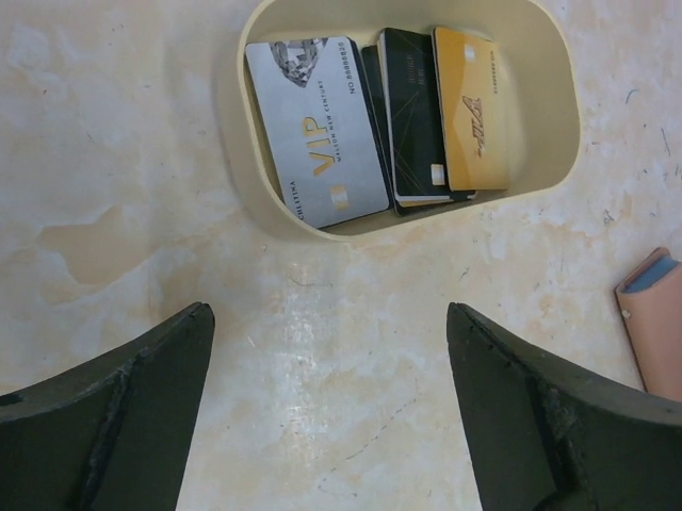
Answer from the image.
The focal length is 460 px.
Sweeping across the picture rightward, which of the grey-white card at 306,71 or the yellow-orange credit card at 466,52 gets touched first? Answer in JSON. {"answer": "the grey-white card"}
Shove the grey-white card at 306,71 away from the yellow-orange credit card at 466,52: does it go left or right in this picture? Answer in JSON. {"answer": "left"}
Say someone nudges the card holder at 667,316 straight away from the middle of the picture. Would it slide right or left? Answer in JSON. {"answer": "right"}
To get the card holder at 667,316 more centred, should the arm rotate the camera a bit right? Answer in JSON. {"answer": "yes"}
